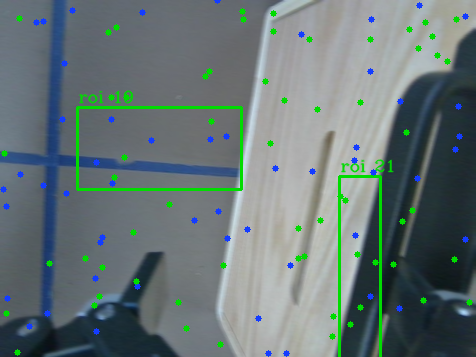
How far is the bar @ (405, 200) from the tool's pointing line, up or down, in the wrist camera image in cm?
up 3.9 cm
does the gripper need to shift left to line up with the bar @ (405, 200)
no
